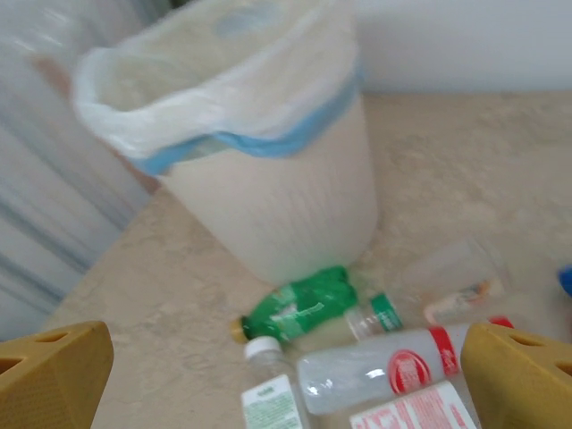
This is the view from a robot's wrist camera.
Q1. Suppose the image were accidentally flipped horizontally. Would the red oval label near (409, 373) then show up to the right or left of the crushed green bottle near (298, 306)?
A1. Left

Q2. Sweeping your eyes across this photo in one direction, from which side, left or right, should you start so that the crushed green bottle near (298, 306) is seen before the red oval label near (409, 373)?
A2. Left

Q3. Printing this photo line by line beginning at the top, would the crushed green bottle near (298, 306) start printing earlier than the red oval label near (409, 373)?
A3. Yes

